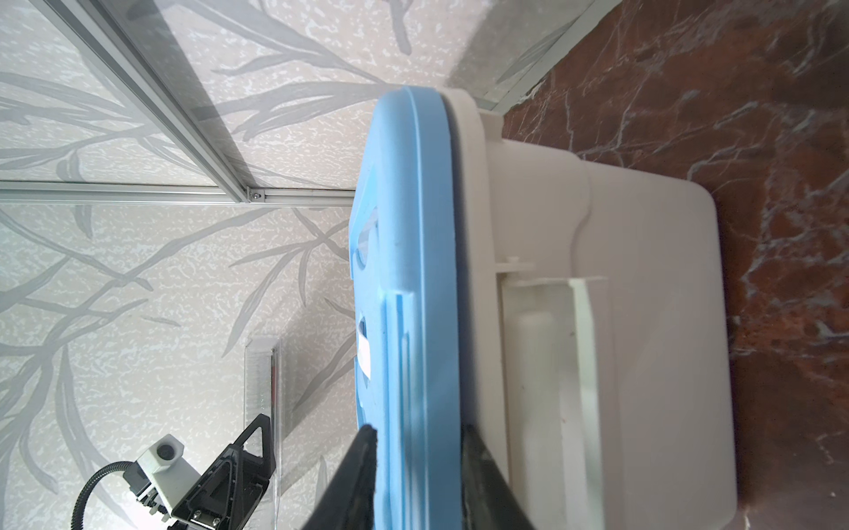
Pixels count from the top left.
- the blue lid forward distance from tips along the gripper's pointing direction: 2.6 centimetres
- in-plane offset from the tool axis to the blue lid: left 0.2 centimetres / up 6.0 centimetres
